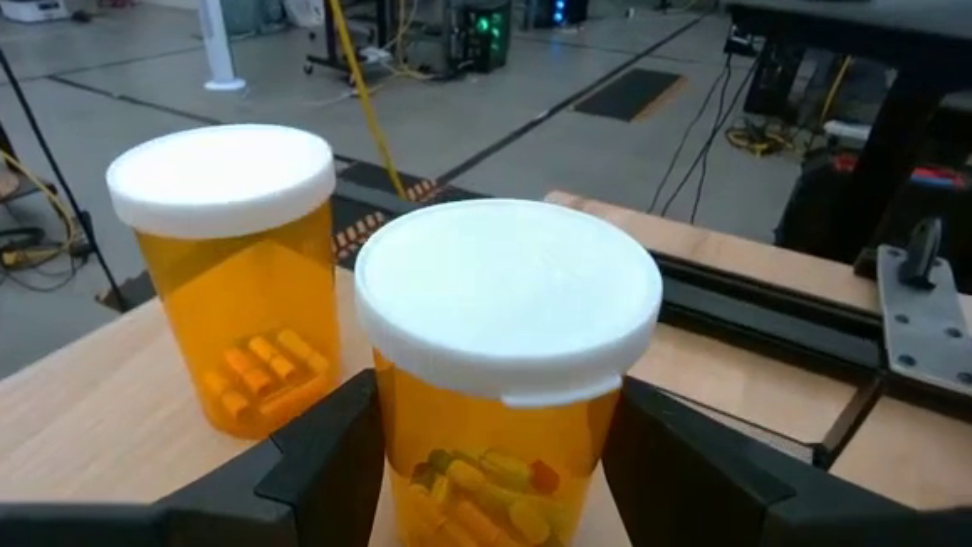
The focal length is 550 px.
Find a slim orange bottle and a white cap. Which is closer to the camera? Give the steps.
Slim orange bottle: at (220, 190), depth ≈ 10.4 cm
White cap: at (511, 286), depth ≈ 7.6 cm
Comparison: 7.6 < 10.4
Closer: white cap
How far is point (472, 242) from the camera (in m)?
0.085
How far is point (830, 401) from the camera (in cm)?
34.9
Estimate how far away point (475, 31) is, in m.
4.149
